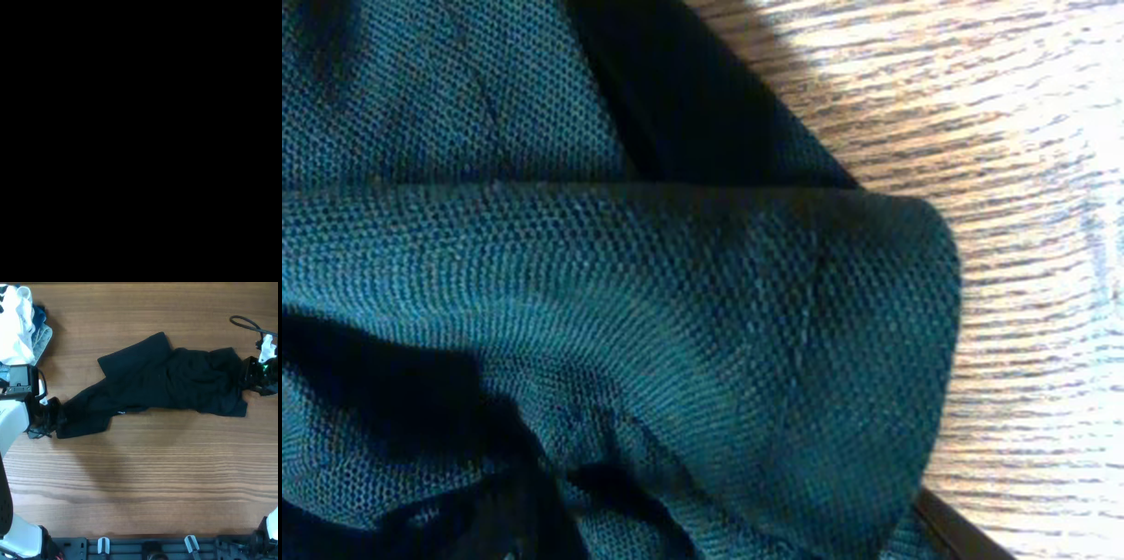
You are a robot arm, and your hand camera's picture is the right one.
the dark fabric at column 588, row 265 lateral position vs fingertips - Left: 1.2 cm
